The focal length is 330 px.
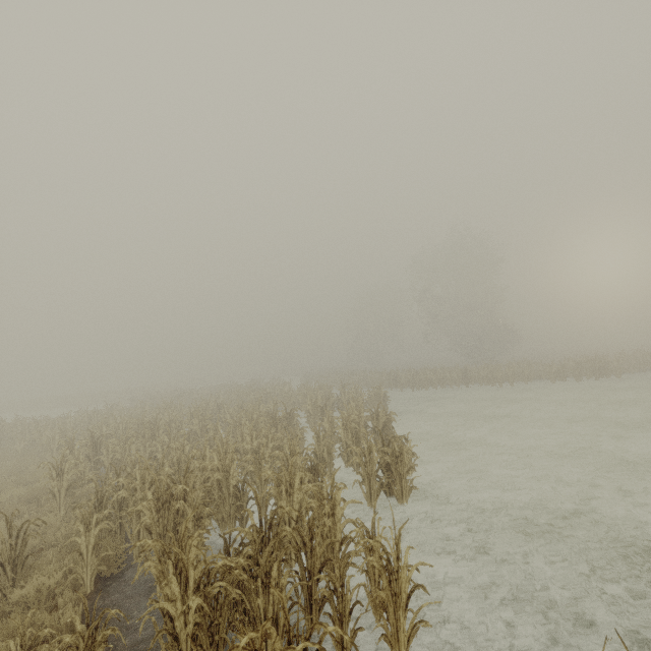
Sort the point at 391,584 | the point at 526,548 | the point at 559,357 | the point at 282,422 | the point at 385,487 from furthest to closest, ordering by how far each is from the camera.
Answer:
the point at 559,357 → the point at 282,422 → the point at 385,487 → the point at 526,548 → the point at 391,584

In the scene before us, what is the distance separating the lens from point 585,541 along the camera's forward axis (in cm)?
645

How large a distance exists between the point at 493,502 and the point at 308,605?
575 centimetres

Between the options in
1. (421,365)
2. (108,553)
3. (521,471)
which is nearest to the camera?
(108,553)

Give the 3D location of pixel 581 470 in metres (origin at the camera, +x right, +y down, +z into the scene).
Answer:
(7.69, 4.36, 9.79)

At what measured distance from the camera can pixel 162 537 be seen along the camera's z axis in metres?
5.91

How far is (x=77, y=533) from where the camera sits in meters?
7.31

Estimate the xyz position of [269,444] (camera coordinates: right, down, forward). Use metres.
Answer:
(-1.83, 3.85, 10.56)

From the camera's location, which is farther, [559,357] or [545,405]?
[559,357]

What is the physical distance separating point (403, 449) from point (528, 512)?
3.14 metres

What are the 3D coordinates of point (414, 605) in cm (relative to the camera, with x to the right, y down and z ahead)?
(140, 441, 512)

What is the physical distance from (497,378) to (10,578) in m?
28.1

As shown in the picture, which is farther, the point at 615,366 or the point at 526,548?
the point at 615,366

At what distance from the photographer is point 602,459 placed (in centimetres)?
1048

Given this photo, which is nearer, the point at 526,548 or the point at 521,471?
the point at 526,548

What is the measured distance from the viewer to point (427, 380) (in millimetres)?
28078

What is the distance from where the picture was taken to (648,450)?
35.7ft

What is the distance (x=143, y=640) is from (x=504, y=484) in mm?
8930

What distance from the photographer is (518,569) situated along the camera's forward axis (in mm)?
5805

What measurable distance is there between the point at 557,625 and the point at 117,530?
8478 mm

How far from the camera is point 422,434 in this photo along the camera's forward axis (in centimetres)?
1491

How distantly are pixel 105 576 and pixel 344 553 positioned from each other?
15.7 ft
